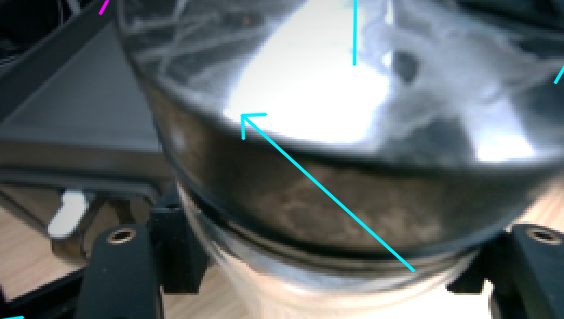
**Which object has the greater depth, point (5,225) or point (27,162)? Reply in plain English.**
Of the pair point (5,225) and point (27,162), the one farther out is point (5,225).

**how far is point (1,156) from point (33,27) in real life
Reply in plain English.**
Measured point to point, point (33,27) and point (1,156) are 231.4 cm apart.

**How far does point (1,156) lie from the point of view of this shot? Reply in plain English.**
Along the camera's viewing axis, point (1,156) is 12.5 cm out.

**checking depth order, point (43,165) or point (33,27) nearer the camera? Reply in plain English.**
Looking at point (43,165) and point (33,27), the camera sits closer to point (43,165).

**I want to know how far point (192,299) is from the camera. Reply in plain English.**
Point (192,299) has a depth from the camera of 19.3 cm.

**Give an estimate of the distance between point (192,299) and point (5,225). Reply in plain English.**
The 3D distance between point (192,299) and point (5,225) comes to 16.1 cm.

